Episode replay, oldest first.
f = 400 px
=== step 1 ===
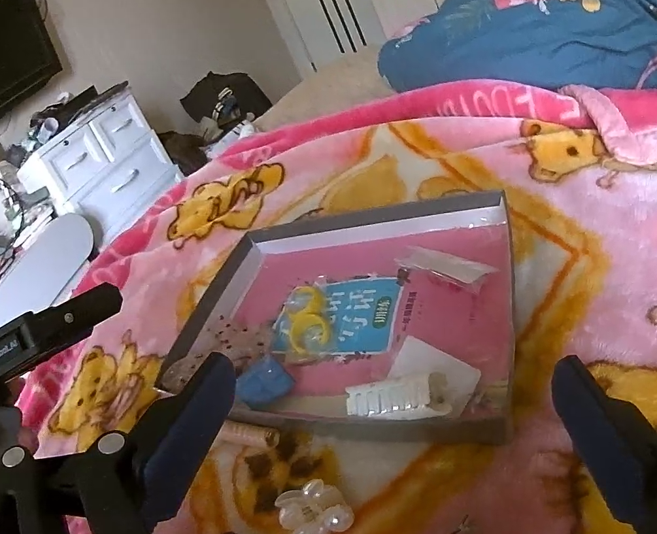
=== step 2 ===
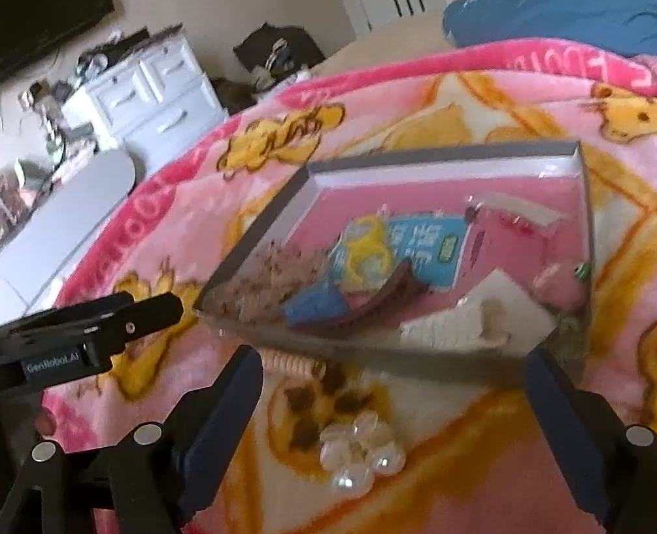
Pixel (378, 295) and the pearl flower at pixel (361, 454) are 12cm apart.
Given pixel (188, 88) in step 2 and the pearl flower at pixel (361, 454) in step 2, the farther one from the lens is pixel (188, 88) in step 2.
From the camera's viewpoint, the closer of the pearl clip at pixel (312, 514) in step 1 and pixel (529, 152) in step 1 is the pearl clip at pixel (312, 514) in step 1.
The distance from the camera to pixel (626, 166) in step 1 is 32cm.
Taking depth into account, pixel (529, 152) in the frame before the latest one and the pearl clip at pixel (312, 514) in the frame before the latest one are 41cm apart.
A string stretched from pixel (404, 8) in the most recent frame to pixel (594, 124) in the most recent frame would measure 316cm.
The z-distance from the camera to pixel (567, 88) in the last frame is 40cm.
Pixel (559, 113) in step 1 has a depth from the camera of 41cm.
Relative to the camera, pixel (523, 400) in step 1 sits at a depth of 23cm.
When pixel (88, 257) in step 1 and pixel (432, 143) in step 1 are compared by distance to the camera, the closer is pixel (432, 143) in step 1.
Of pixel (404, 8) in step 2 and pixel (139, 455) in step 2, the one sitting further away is pixel (404, 8) in step 2.
